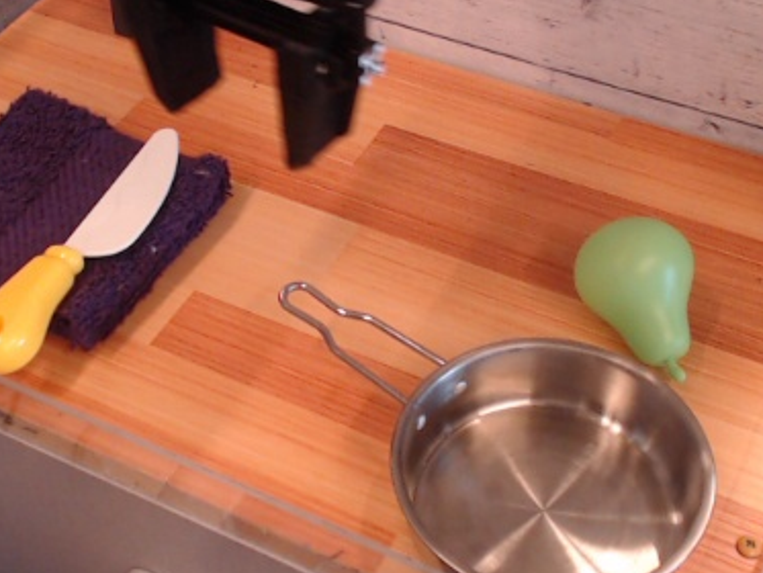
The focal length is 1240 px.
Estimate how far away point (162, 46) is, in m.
0.401
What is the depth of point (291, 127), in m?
0.381
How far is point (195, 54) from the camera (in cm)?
41.7
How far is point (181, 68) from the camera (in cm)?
41.4
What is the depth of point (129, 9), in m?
0.393
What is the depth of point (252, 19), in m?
0.375
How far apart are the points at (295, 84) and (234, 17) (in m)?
0.033
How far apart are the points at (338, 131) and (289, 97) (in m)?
0.034
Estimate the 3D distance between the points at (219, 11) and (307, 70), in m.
0.043
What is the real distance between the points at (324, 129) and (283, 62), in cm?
3.6
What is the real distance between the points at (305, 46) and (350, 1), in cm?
2.0
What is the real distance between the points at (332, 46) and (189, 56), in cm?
7.4
